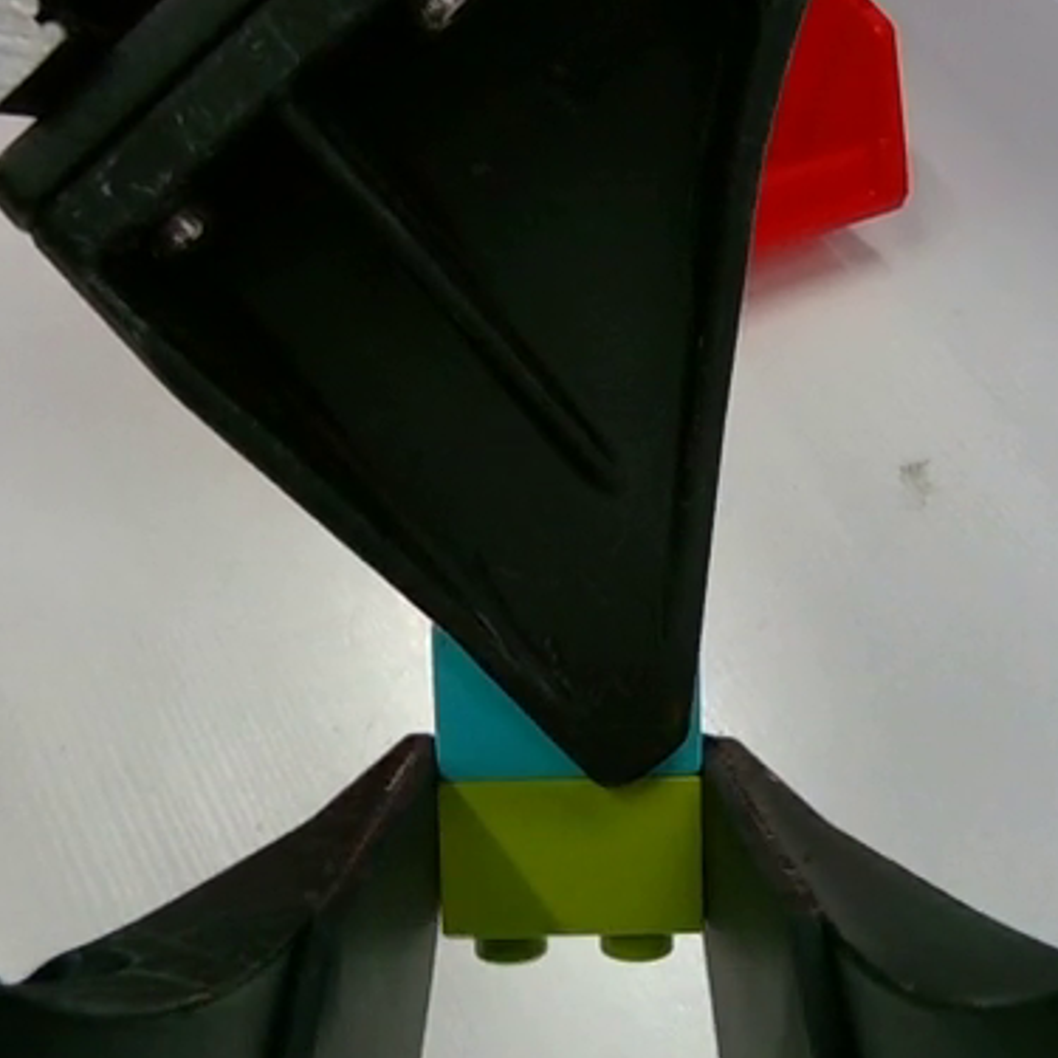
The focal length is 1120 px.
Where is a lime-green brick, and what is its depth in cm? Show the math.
Location: (548, 859)
Edge pixels: (568, 779), (572, 931)
Size in the image = √((572 − 568)² + (931 − 779)²) = 152 px
True size ≈ 1.8 cm
Depth = focal length × true size ÷ size in the image = 1120 × 1.8 ÷ 152 = 13.3 cm
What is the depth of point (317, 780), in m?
0.345
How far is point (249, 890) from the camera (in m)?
0.092
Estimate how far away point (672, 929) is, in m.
0.131
